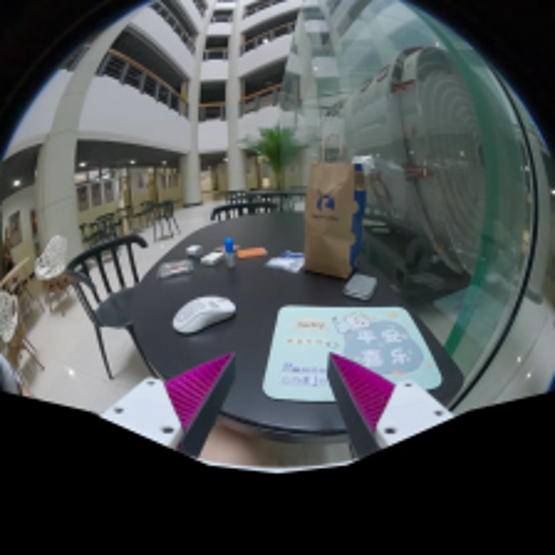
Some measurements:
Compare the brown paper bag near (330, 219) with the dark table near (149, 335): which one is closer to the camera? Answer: The dark table.
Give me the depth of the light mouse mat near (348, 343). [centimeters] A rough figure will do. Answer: 32 cm.
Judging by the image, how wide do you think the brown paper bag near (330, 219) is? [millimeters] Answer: 132 mm.
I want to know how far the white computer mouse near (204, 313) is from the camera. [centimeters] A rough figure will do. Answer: 37 cm.
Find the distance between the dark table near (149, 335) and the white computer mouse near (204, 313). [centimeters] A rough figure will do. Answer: 12 cm.
